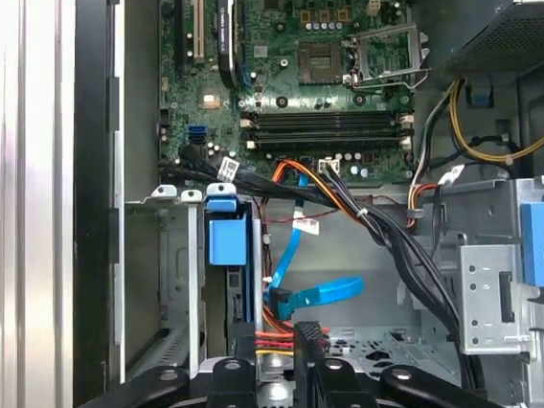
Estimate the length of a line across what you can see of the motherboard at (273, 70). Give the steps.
Physical size ≈ 23.7 cm
Endpoints: (162, 68), (413, 73)
Size in pixels = √((413 − 162)² + (73 − 68)²) = 251 px
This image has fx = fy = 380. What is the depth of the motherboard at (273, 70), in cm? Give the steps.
Distance = focal length × physical size / size in pixels = 380 × 23.7 / 251 = 35.9 cm
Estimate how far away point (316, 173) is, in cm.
34.1
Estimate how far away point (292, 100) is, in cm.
36.9
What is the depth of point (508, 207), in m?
0.223
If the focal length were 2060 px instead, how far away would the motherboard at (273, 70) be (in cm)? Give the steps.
Distance = focal length × physical size / size in pixels = 2060 × 23.7 / 251 = 194.5 cm
